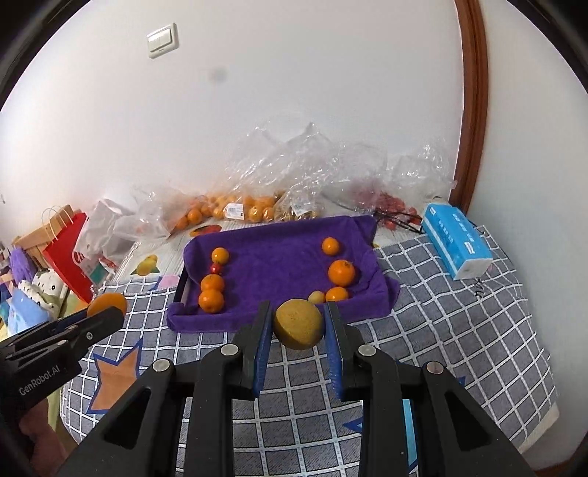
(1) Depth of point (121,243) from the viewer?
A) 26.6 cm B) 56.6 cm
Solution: B
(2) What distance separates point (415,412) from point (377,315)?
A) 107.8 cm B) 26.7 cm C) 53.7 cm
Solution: B
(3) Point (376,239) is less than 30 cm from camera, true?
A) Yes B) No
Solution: B
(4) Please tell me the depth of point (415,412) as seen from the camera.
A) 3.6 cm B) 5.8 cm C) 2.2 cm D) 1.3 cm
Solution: B
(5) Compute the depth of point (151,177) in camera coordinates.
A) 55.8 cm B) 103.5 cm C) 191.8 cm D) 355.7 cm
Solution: A
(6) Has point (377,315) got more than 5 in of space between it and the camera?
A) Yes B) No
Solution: A
